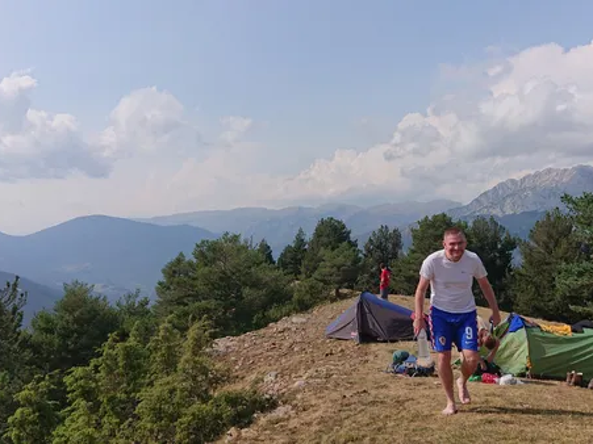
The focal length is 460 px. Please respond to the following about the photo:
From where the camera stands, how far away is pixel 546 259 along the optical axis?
37981mm

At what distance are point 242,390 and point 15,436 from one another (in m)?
4.71

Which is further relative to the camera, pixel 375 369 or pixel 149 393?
pixel 375 369

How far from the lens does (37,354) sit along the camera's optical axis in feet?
94.7

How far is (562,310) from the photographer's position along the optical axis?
3633 cm

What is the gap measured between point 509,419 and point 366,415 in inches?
88.0

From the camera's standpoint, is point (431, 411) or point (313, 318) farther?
point (313, 318)

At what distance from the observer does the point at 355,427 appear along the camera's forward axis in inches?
274

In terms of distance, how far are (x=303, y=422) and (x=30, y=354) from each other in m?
24.1

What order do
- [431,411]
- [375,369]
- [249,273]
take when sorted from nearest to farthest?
[431,411] < [375,369] < [249,273]

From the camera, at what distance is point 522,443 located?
5.35 meters

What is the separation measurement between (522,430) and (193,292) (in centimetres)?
3176

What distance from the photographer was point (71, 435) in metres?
9.08

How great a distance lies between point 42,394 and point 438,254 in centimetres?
1054

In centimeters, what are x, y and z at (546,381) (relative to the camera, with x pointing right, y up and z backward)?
(565, -362, -1015)

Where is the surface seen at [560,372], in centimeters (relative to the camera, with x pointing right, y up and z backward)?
(623, -355, -1056)

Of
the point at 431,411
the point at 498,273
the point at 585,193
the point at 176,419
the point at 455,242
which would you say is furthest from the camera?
the point at 498,273

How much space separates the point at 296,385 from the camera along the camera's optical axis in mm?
10479

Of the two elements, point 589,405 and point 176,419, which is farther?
point 176,419

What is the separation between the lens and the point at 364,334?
1636 cm

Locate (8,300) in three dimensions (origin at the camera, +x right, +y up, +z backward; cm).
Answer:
(-1727, -472, -2903)

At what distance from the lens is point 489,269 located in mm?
45597

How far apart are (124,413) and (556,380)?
9.95m
